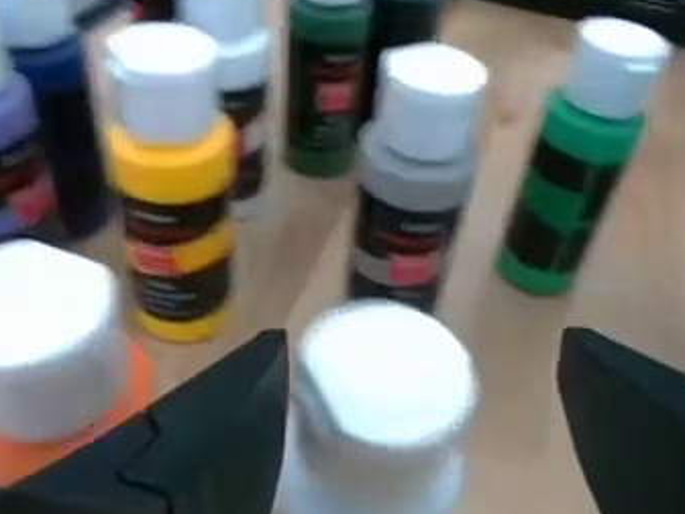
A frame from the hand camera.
[request] Is the orange white-capped bottle at pixel (29, 351) left or right of the robot hand?
[reply] left
[request] From the wrist camera view, how far is the small white-capped paint bottle at pixel (370, 433) from the fingertips, in cm? Just the number.
[reply] 1.9
[request] wrist view, how much up or down to line the jaws with the orange white-capped bottle at pixel (29, 351), in cm? Just the number. Count up as positive.
[reply] +0.7
